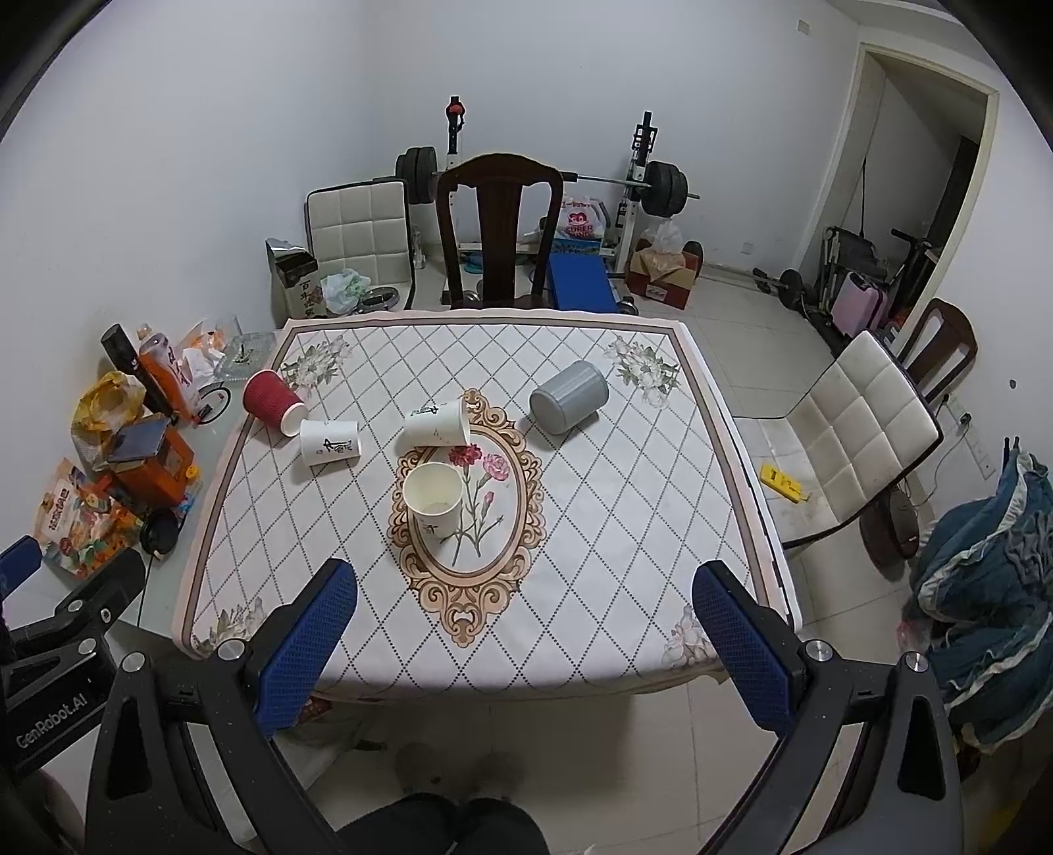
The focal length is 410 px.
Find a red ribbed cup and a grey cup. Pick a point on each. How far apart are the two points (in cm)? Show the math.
Red ribbed cup: at (272, 401), depth: about 57.2 cm
Grey cup: at (569, 396), depth: about 59.6 cm
Offset across the image: about 47.7 cm
Depth offset = 59.6 - 57.2 = 2.4 cm
Straight-line distance = sqrt(offset across the image^2 + depth offset^2) = sqrt(47.7^2 + 2.4^2) = 47.8 cm
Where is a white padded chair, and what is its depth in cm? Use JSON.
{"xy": [849, 428], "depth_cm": 86.1}
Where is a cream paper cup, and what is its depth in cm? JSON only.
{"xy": [433, 499], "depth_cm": 48.0}
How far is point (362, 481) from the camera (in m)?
0.572
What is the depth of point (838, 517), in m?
0.882
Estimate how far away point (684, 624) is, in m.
0.465
